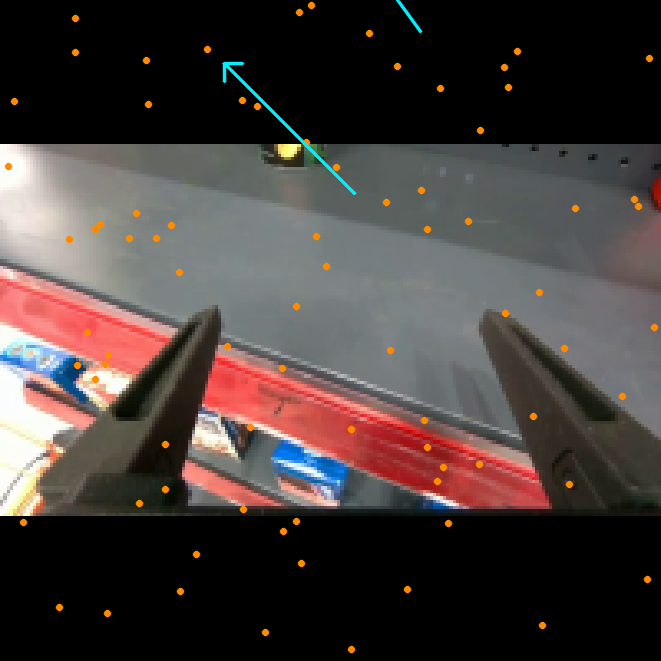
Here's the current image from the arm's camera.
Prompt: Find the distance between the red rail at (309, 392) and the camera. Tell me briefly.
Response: Its depth is about 17.9 cm.

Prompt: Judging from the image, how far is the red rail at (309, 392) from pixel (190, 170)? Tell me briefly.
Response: It's about 25.7 cm.

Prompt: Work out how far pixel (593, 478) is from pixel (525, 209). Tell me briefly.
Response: They're about 27.5 cm apart.

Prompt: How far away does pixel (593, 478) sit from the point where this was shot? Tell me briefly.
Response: Its depth is about 7.0 cm.

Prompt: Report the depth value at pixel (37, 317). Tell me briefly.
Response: Maybe 22.8 cm.

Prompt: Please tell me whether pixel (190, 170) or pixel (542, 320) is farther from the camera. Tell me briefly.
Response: I think pixel (190, 170).

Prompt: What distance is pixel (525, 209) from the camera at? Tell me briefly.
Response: I'd estimate 28.4 cm.

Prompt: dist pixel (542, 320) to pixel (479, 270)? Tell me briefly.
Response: I get 5.2 cm.

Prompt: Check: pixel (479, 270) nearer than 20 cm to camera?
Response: No

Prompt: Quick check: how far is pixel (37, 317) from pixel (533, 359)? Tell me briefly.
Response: It comes to 28.8 cm.

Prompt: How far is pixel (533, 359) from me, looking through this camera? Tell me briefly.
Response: Roughly 9.5 cm from the viewpoint.

